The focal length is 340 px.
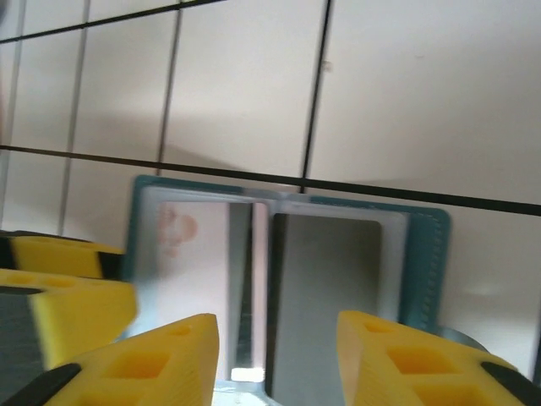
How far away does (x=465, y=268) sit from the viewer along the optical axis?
12.8 centimetres

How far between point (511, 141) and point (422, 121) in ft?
0.107

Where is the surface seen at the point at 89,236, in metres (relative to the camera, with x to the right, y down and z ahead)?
(-0.133, 0.022, 0.243)

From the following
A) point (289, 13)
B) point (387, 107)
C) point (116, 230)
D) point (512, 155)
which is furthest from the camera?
point (116, 230)

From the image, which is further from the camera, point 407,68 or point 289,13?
point 289,13

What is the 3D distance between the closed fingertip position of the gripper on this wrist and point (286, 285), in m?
0.058

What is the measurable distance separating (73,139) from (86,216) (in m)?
0.063

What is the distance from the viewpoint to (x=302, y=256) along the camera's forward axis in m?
0.148

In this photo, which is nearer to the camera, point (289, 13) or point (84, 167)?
point (289, 13)

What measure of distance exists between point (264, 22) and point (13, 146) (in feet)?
0.877

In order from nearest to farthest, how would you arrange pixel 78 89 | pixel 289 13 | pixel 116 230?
pixel 289 13 → pixel 116 230 → pixel 78 89

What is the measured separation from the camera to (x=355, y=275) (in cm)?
13.9

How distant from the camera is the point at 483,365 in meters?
0.061

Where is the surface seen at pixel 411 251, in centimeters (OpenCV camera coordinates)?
(5.8, 1.8, 13.7)

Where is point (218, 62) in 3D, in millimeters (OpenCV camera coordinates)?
(-30, -83, 190)

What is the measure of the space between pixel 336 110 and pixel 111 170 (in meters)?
0.164

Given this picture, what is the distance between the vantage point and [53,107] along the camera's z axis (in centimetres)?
27.2

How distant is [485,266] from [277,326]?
8.9cm

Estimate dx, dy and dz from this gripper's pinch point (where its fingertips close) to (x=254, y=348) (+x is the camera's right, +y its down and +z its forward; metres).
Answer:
(-0.009, 0.032, 0.062)

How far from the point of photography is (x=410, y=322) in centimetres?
13.5

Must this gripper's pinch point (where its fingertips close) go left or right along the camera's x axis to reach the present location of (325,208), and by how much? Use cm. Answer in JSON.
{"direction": "right", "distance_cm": 2.2}

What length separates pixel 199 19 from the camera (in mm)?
198

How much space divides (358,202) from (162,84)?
0.147 m

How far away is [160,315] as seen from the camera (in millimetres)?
169

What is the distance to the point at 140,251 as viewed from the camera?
171 mm

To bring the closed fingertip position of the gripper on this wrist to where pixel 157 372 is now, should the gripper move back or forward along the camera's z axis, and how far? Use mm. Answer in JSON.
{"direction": "back", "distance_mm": 22}

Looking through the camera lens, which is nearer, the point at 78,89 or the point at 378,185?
the point at 378,185
